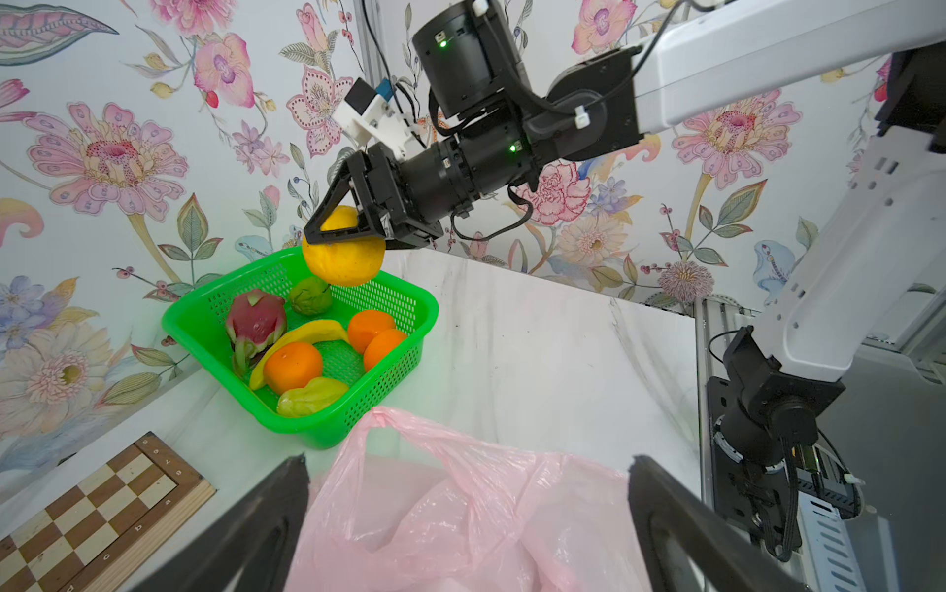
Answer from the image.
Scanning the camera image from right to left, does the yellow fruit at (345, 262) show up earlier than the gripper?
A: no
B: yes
A: no
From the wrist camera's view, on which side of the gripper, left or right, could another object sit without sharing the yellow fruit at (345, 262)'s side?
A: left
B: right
B: right
